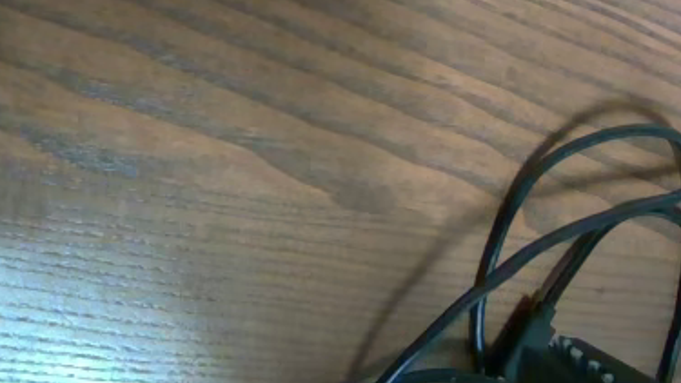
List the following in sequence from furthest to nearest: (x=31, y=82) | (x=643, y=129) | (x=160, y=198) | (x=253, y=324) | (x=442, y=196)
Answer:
(x=643, y=129)
(x=442, y=196)
(x=253, y=324)
(x=160, y=198)
(x=31, y=82)

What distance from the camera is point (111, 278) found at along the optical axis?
168 millimetres

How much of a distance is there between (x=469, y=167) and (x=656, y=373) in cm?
14.1

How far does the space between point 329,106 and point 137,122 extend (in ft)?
0.203

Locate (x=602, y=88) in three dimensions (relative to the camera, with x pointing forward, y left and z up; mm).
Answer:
(244, -100, 41)

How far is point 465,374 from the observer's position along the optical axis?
22.6cm

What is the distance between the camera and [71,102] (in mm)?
156

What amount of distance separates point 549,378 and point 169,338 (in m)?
0.117

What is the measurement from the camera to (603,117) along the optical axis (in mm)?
247

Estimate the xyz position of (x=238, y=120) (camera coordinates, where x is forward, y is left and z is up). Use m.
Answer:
(0.179, 0.032, 0.022)

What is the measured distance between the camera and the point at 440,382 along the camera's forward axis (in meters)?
0.229

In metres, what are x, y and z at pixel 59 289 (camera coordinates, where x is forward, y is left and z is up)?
(0.162, 0.081, -0.029)

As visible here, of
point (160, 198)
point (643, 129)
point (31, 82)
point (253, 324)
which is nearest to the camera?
point (31, 82)

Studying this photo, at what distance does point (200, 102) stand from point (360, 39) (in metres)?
0.057

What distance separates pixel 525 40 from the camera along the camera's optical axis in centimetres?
22.4

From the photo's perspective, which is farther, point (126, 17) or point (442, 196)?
point (442, 196)

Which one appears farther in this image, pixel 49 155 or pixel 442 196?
pixel 442 196

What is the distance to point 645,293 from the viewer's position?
272mm

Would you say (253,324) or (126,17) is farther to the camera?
(253,324)

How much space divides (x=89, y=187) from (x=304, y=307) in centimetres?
8.0

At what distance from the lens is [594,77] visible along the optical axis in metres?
0.241

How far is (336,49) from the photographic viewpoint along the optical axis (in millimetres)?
190

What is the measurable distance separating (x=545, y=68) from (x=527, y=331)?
0.100 metres
